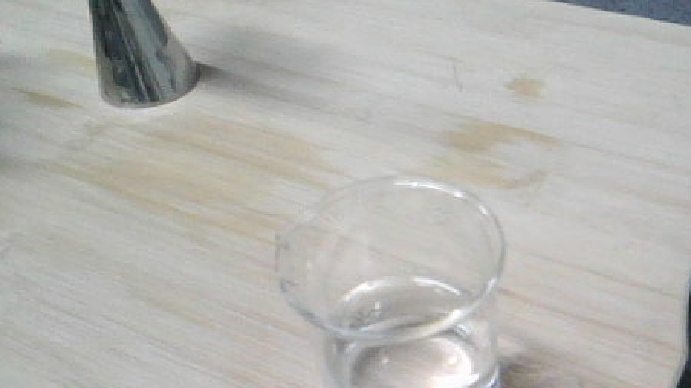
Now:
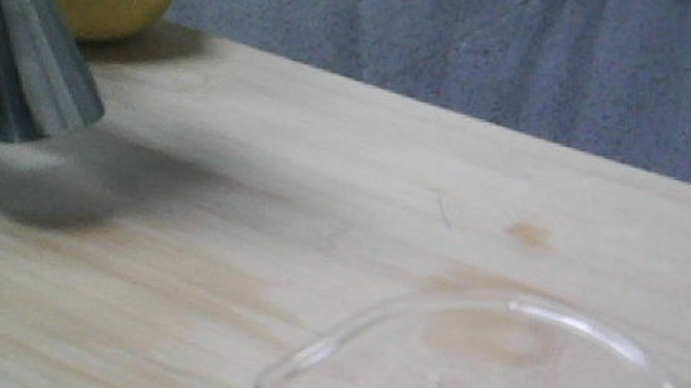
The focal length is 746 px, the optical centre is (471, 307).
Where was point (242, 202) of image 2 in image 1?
[300, 88]
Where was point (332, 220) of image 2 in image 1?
[369, 94]
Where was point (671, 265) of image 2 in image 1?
[644, 97]
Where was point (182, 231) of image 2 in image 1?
[259, 116]
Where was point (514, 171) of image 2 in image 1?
[518, 32]
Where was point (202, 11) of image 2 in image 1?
out of view
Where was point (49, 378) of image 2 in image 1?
[185, 225]
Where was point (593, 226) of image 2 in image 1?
[582, 72]
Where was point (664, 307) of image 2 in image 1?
[631, 133]
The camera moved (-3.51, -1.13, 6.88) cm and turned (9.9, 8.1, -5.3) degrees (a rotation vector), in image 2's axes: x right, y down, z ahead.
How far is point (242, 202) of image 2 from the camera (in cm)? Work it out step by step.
Same point in image 1: (300, 88)
Lens distortion: small
Without the rotation = (300, 88) rotated by (-9.9, -8.1, 5.3) degrees = (209, 197)
Parallax in x = 209 − 242 = -33 px
Pixels from centre = 209 − 471 = -262 px
Depth = (focal length × move right − pixels from centre × move ahead) ÷ parallax = (746 × (-3.51) − (-262) × 6.88) ÷ (-33) = (-2618.46 − (-1802.56)) ÷ (-33) = -815.9 ÷ (-33) = 24.7 cm
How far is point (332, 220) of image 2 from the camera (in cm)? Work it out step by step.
Same point in image 1: (369, 94)
Lens distortion: small
Without the rotation = (369, 94) rotated by (-9.9, -8.1, 5.3) degrees = (279, 211)
Parallax in x = 279 − 332 = -53 px
Pixels from centre = 279 − 471 = -192 px
Depth = (focal length × move right − pixels from centre × move ahead) ÷ parallax = (746 × (-3.51) − (-192) × 6.88) ÷ (-53) = (-2618.46 − (-1320.96)) ÷ (-53) = -1297.5 ÷ (-53) = 24.5 cm
